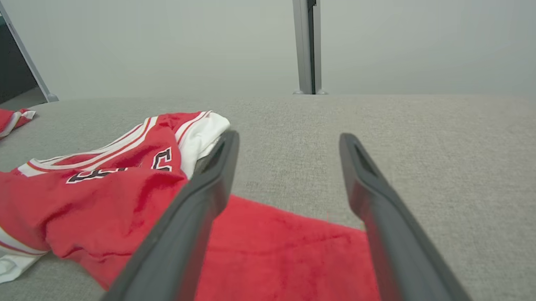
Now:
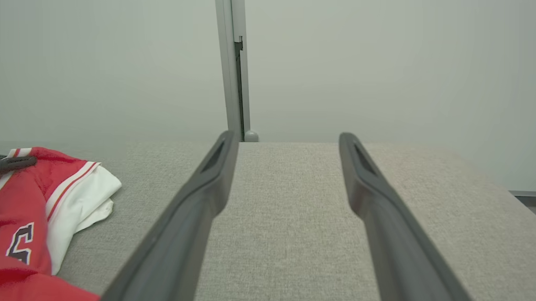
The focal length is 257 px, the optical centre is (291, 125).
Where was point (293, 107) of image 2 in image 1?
[366, 63]
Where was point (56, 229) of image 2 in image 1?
[184, 153]
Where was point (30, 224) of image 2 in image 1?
[167, 150]
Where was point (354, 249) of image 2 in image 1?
[462, 182]
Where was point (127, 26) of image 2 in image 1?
out of view
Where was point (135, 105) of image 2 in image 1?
[214, 67]
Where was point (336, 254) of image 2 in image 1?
[444, 185]
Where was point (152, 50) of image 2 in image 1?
[229, 12]
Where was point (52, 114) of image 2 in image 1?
[145, 79]
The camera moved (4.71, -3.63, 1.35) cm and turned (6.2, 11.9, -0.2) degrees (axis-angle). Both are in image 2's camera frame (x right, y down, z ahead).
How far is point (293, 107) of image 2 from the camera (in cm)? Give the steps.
Match in image 1: (366, 63)
Lens distortion: small
With the camera's turn undone = (366, 63) rotated by (-6.2, -11.9, 0.2) degrees = (310, 94)
Parallax in x = 310 - 293 = 17 px
Pixels from centre = 310 - 291 = 19 px
Depth = (focal length · move right - pixels from centre · move ahead) / parallax = (257 · 4.71 - 19 · 1.35) / 17 = (1210.47 - 25.65) / 17 = 1184.82 / 17 = 69.7 cm
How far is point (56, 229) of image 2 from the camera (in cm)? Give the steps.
Match in image 1: (184, 153)
Lens distortion: too large to triangulate
Estimated depth ≈ 22.4 cm
